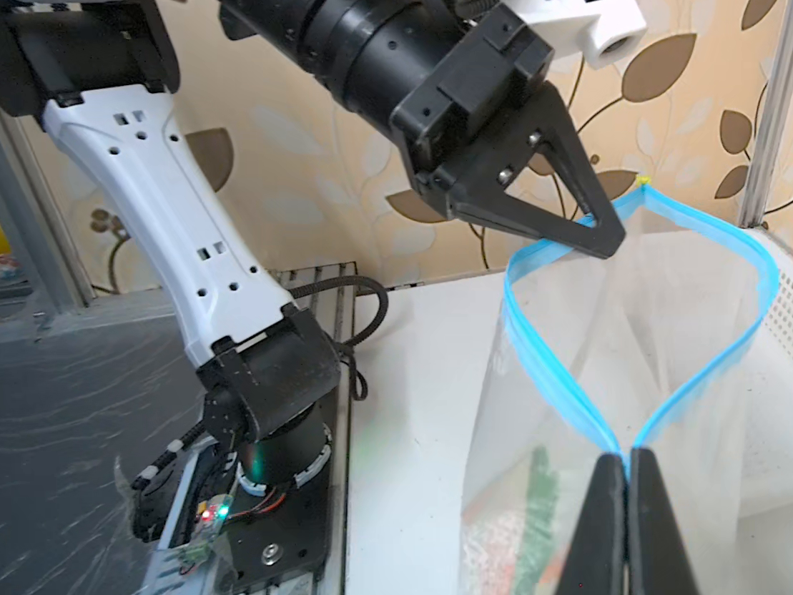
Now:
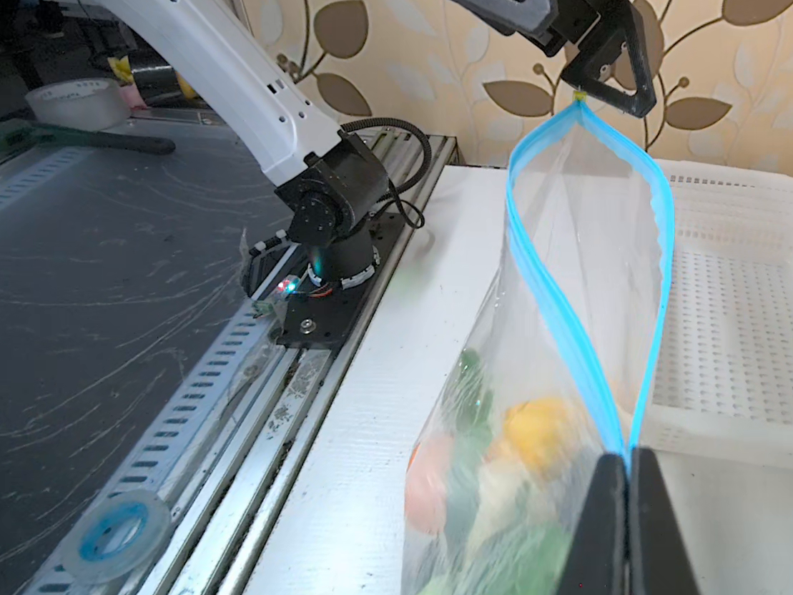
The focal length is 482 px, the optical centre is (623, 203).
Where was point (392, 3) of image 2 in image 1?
[266, 126]
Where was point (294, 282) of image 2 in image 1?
[224, 503]
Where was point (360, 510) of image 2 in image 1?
out of view
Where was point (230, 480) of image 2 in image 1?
out of view
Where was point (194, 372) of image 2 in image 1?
out of view
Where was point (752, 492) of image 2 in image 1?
out of view
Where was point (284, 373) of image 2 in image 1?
out of view
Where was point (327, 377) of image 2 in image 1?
out of view
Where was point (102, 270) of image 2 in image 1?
out of view
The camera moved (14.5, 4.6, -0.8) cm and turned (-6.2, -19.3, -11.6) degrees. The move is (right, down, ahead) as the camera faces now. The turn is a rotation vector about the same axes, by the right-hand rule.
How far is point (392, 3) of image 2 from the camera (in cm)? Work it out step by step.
In image 1: (266, 126)
Lens distortion: small, but non-square pixels can throw off triangulation
Depth ~ 69.6 cm
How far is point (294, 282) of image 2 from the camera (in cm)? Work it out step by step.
In image 1: (224, 503)
Lens distortion: small, but non-square pixels can throw off triangulation
Depth ~ 50.9 cm
